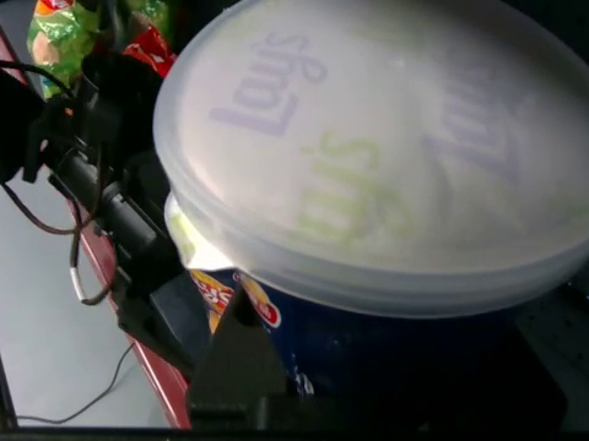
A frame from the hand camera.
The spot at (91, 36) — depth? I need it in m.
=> 0.646 m
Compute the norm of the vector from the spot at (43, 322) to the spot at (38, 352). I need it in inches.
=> 4.0 in
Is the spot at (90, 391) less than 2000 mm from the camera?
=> Yes
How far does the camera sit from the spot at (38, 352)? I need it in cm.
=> 132.6 cm
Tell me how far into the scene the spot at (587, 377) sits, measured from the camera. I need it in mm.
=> 364 mm
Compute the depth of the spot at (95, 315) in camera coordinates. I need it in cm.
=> 138.7 cm
